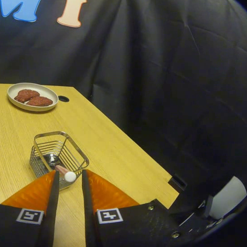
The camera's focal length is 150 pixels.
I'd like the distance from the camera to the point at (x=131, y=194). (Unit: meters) About 0.351 m.
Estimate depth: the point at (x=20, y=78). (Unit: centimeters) About 62.1 cm.
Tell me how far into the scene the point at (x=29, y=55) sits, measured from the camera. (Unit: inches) About 22.7 in.
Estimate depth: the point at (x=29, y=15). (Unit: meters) About 0.417 m.
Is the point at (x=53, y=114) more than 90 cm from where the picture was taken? No.
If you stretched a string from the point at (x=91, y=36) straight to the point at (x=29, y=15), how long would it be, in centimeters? About 44.8 cm.
